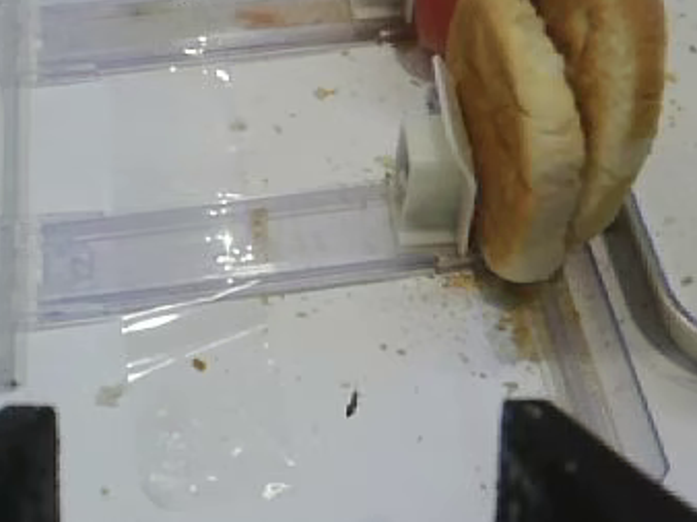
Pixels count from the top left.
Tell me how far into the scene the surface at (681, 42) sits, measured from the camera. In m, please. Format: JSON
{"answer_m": 0.378}
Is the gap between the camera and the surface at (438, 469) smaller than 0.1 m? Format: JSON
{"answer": false}
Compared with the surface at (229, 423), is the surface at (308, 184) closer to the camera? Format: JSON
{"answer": false}
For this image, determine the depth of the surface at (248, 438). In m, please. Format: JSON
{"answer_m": 0.293}
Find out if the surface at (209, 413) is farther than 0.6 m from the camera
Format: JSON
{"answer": false}
